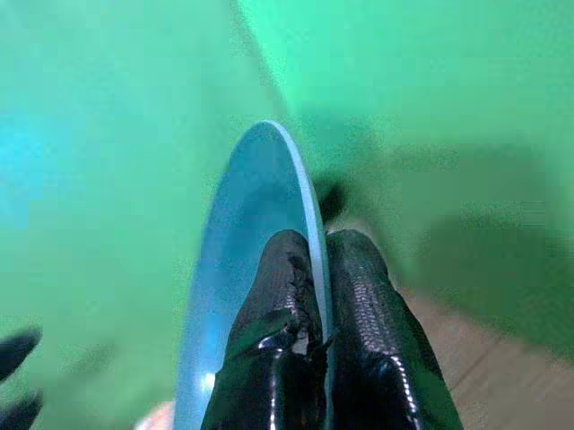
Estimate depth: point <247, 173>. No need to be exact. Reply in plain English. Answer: The depth of point <247, 173> is 186 mm.
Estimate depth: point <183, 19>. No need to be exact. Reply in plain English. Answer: The depth of point <183, 19> is 402 mm.
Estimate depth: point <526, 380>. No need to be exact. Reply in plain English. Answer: The depth of point <526, 380> is 280 mm.
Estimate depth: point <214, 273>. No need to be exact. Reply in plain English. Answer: The depth of point <214, 273> is 242 mm.
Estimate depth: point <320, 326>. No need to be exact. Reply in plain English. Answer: The depth of point <320, 326> is 68 mm.
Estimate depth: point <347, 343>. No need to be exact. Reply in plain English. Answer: The depth of point <347, 343> is 63 mm.
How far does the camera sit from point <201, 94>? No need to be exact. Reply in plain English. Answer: Looking through the camera, point <201, 94> is about 421 mm away.
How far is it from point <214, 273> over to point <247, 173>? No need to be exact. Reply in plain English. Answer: The vector from point <214, 273> to point <247, 173> has a length of 88 mm.
